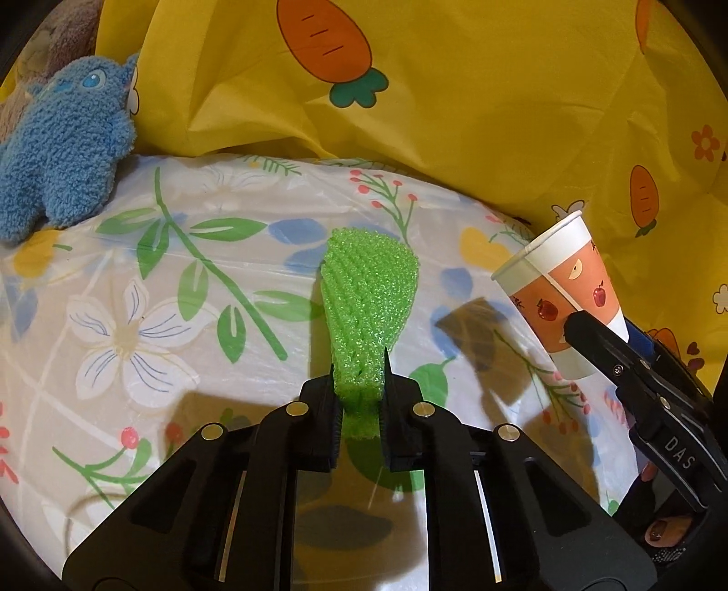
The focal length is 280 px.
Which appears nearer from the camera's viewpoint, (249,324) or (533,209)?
(249,324)

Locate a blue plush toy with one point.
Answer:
(58, 150)

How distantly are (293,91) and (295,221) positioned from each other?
0.539 ft

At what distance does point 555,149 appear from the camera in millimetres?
205

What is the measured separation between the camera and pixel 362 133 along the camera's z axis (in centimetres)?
28.1

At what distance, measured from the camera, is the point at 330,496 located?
10.4cm

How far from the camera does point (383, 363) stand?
0.101 metres

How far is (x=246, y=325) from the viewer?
151 millimetres

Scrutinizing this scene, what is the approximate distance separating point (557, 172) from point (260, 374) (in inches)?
12.89

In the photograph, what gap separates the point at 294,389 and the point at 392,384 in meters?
0.067

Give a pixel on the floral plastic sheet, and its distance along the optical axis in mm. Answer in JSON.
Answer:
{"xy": [137, 319], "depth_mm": 125}

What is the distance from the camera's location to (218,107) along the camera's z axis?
0.601 ft

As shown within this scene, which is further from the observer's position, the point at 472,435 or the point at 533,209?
the point at 533,209

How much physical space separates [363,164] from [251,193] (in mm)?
141

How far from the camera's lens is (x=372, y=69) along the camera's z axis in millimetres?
233

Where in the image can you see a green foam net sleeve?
[368,290]

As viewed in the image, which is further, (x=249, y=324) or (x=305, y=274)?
(x=305, y=274)

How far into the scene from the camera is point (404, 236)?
251 mm

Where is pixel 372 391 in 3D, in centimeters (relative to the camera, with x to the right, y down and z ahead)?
(0.4, 3.5, 9.1)

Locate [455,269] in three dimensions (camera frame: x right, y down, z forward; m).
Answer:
(0.088, -0.019, 0.247)
